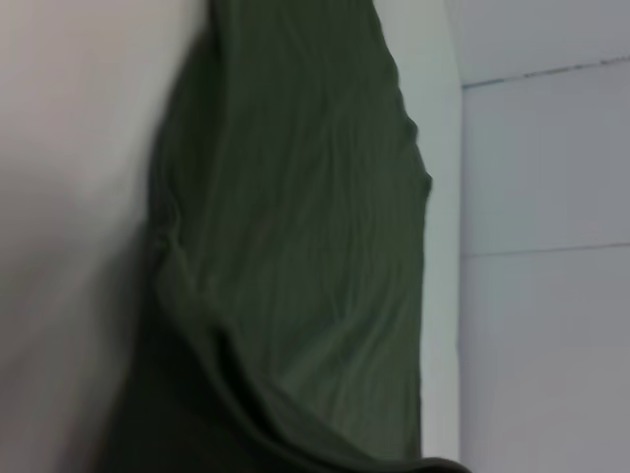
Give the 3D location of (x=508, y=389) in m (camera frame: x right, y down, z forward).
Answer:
(0.304, 0.227, 0.918)

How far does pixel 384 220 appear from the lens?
579 mm

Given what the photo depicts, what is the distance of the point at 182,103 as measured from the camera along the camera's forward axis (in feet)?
0.86

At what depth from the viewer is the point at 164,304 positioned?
0.23m

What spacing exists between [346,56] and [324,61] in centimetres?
5.8

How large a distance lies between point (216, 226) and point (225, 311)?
40mm

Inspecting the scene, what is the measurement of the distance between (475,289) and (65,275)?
0.90 metres

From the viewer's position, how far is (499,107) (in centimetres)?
118.3

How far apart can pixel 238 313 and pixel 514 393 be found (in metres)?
0.74

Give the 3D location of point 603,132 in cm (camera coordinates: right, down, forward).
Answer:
(52.3, -19.1, 107.1)

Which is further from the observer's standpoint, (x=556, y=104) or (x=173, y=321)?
(x=556, y=104)

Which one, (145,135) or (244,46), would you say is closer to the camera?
(145,135)

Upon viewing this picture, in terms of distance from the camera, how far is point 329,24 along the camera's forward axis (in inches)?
18.05

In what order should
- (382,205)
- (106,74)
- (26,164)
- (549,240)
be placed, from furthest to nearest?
(549,240), (382,205), (106,74), (26,164)

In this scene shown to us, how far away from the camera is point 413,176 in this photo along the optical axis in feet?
2.37

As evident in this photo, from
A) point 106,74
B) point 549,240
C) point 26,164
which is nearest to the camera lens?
point 26,164

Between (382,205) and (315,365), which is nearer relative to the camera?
(315,365)

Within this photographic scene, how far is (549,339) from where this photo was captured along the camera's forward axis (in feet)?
3.06

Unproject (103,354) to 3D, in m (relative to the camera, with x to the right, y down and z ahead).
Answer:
(-0.071, 0.040, 0.211)

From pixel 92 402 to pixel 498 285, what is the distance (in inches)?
35.15

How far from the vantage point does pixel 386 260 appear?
571mm

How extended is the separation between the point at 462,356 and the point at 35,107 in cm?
88.1

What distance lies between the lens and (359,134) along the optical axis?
1.698ft
